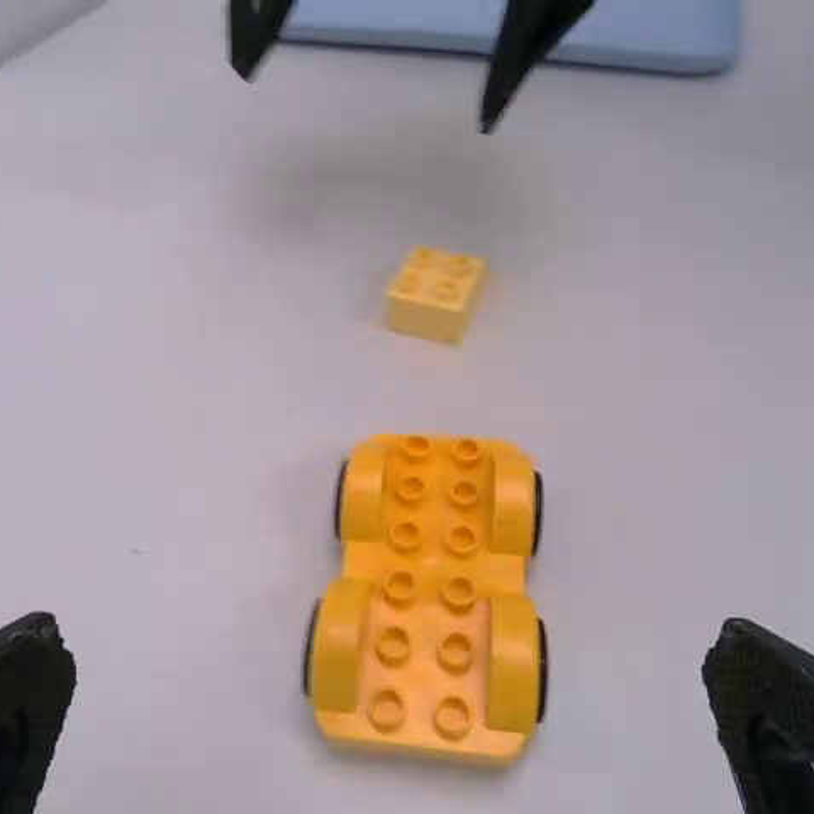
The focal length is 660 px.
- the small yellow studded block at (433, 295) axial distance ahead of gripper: 187 millimeters
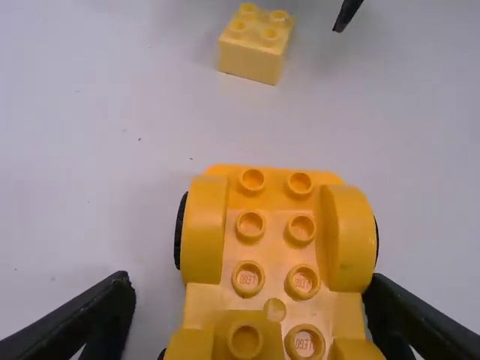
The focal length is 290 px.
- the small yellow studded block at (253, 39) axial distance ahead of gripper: 88 millimeters
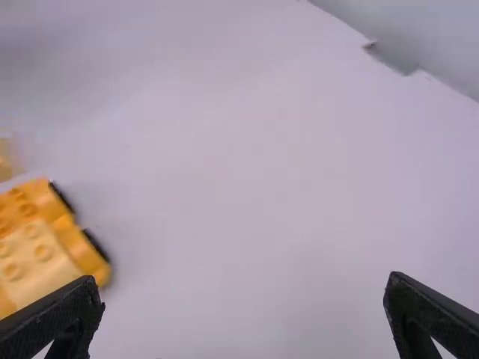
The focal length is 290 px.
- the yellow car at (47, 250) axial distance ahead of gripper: 56 millimeters
